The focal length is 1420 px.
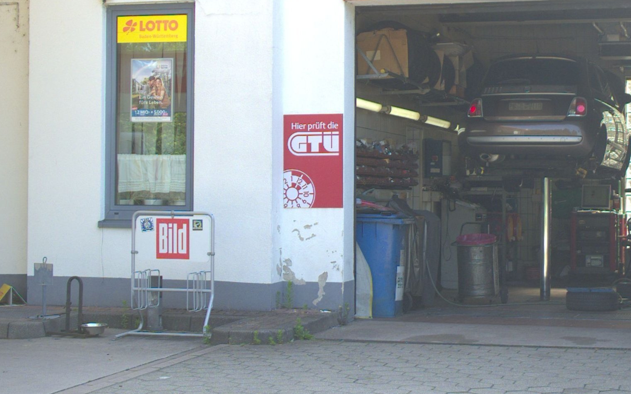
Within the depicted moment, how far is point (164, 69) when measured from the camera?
1401 cm

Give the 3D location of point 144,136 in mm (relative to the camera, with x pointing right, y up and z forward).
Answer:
(-1734, 609, 14429)

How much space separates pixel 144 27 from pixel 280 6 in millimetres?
1467

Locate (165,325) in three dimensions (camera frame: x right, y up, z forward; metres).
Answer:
(-1.39, -1.18, 13.19)

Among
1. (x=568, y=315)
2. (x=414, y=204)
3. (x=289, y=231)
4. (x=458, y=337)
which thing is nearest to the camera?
(x=458, y=337)

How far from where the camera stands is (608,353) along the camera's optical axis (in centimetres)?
1156

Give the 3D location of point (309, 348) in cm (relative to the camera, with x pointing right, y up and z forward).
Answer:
(-5, -126, 1188)

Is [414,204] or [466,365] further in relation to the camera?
[414,204]

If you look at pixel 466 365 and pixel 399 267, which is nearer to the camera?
pixel 466 365

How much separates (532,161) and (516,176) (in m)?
0.46

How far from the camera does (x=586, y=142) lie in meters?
15.2

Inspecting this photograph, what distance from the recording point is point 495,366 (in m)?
10.8

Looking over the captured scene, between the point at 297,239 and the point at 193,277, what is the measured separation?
1076mm

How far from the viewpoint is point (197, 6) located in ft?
45.4

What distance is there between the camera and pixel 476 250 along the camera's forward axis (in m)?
16.0

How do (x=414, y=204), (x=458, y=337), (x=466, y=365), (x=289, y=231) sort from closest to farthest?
(x=466, y=365) → (x=458, y=337) → (x=289, y=231) → (x=414, y=204)

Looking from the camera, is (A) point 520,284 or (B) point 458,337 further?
(A) point 520,284

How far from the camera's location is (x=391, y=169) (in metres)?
15.8

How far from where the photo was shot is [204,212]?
13716mm

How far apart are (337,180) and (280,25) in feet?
5.18

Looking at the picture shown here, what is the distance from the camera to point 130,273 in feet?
45.9

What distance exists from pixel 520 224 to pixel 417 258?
5504mm

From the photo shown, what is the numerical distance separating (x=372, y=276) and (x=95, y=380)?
4.45 meters
